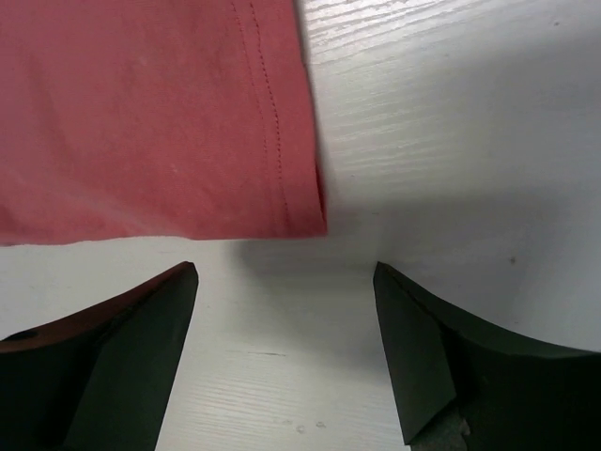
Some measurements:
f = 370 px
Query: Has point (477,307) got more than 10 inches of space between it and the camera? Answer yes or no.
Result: No.
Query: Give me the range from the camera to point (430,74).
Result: I'd say 4.4 inches.
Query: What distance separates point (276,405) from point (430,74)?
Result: My estimate is 7.3 inches.
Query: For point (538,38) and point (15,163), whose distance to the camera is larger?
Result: I'd go with point (15,163).
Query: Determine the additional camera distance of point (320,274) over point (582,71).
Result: Estimated 2.4 inches.
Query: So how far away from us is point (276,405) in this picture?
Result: Depth: 8.2 inches.
